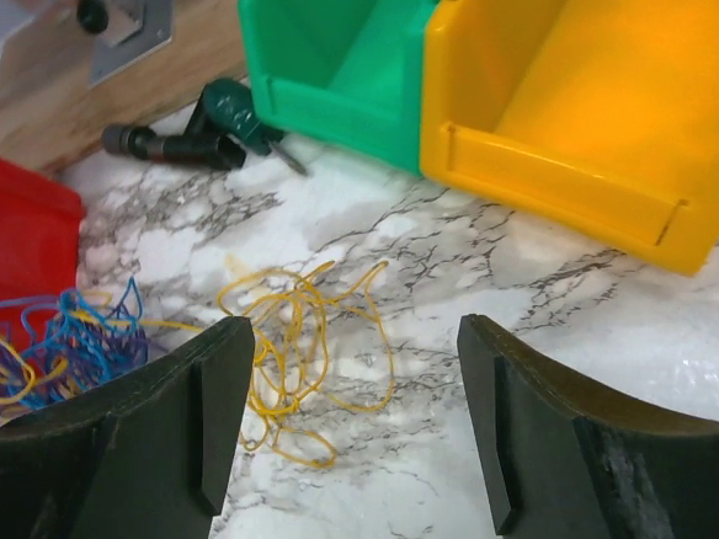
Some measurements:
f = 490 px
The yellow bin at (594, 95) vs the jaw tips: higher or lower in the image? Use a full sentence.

In the image, the yellow bin at (594, 95) appears higher than the jaw tips.

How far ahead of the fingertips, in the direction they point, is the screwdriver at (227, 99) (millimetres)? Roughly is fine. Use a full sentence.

The forward offset of the screwdriver at (227, 99) from the gripper's fingertips along the gripper's axis is 201 mm.

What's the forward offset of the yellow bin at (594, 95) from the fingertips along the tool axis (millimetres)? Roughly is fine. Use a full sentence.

The remaining forward travel before the fingers are even with the yellow bin is 129 mm.

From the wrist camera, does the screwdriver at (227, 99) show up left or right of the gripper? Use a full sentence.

With respect to the fingers, the screwdriver at (227, 99) is located on the left.

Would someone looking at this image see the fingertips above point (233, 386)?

Yes.

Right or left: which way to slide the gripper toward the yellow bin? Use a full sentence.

Aligning the TCP with the yellow bin requires a shift to the right.

